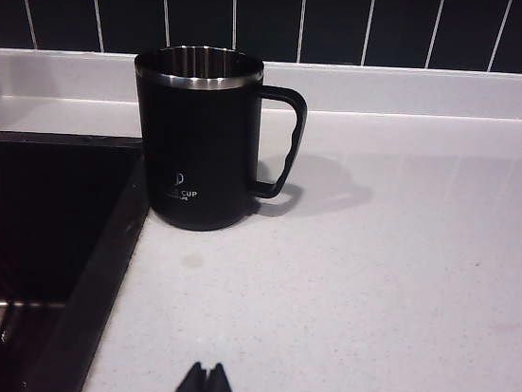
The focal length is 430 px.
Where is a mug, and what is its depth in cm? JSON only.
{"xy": [202, 95], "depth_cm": 26.1}
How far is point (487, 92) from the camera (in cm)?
52.6
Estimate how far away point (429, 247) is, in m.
0.31
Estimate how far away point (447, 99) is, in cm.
53.0
